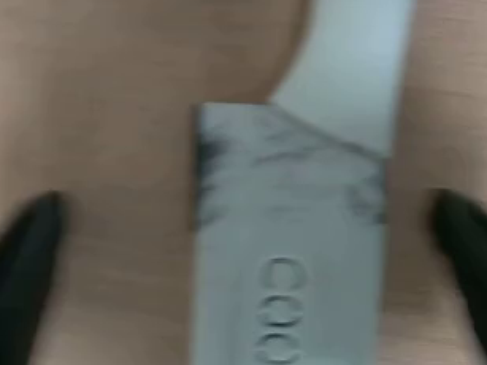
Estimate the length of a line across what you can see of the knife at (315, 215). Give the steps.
Real span ~ 4.7 cm
Edges: (197, 202), (386, 224)
Apparent span = sqrt((386 - 197)**2 + (224 - 202)**2) = 190 px
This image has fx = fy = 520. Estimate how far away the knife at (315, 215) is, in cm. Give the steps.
Distance = focal length * real span / apparent span = 520 * 4.7 / 190 = 12.9 cm
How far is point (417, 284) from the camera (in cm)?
13.6
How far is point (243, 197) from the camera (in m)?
0.125
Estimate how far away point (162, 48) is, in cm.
13.8
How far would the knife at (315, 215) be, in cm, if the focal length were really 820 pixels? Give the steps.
Distance = focal length * real span / apparent span = 820 * 4.7 / 190 = 20.3 cm
